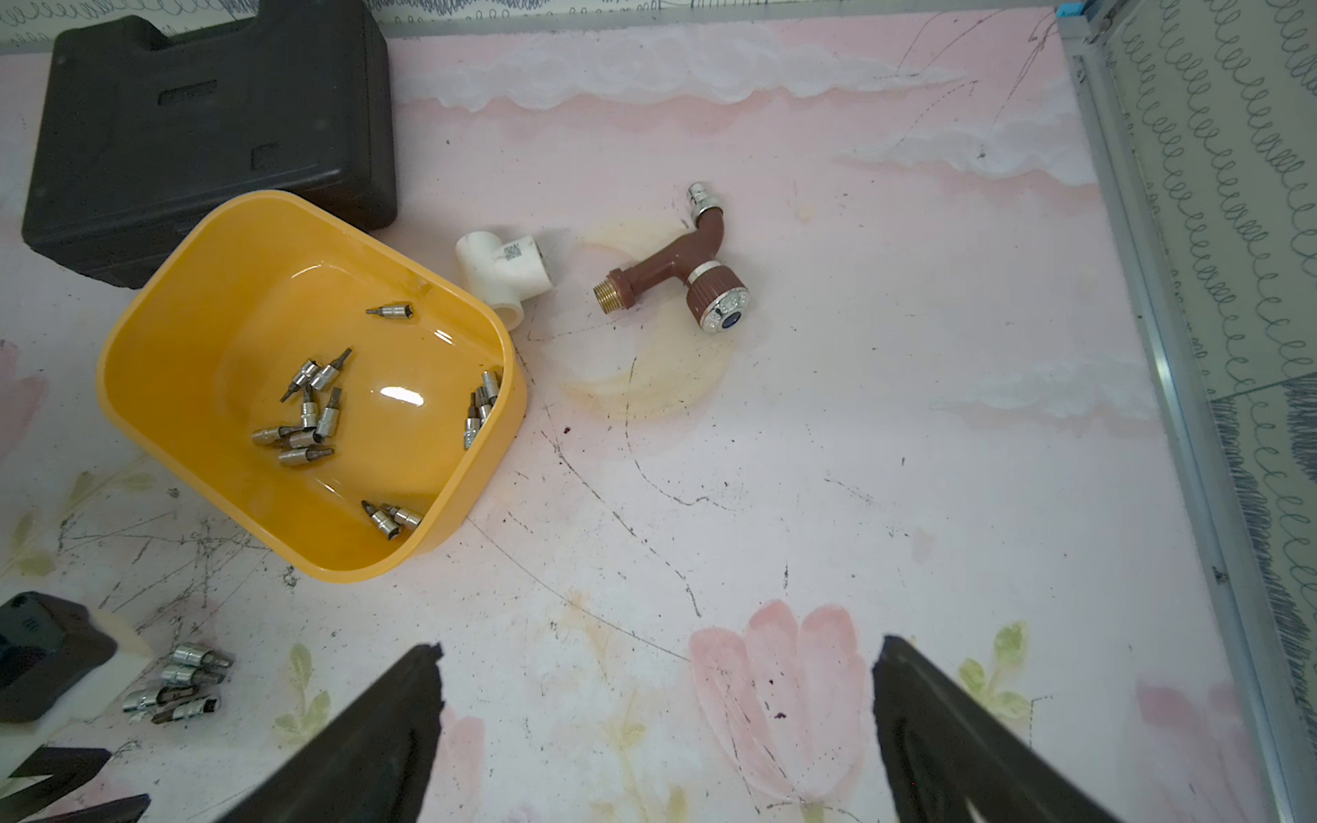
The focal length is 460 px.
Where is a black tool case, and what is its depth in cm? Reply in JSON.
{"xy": [206, 122], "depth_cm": 32.1}
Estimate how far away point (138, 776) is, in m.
0.279
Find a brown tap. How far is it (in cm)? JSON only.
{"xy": [678, 267], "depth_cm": 32.1}
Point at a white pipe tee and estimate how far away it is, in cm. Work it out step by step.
Position in the image: (506, 275)
Opposite edges: (468, 233), (535, 296)
Apparent span = √((535 − 468)² + (296 − 233)²) = 92 px
Real span ≈ 6.1 cm
Depth = focal length × real span ÷ apparent span = 460 × 6.1 ÷ 92 = 30.5 cm
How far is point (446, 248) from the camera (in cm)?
36.0
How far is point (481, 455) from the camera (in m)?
0.265
